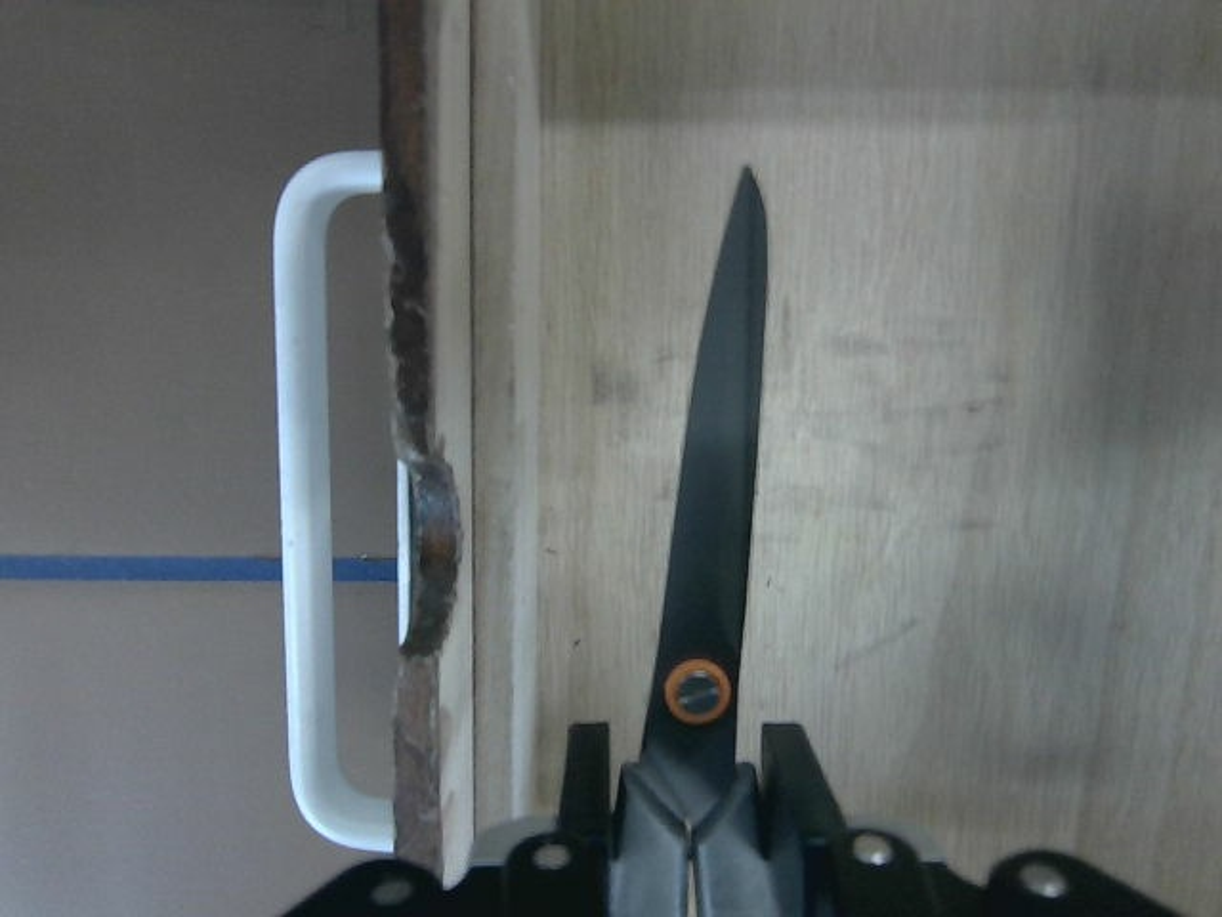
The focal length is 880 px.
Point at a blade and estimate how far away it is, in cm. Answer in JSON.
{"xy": [690, 759], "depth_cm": 14.4}
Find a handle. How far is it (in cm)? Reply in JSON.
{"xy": [350, 816], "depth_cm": 22.1}
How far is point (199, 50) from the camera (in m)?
0.328
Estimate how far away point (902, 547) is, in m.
0.239
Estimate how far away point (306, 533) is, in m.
0.212
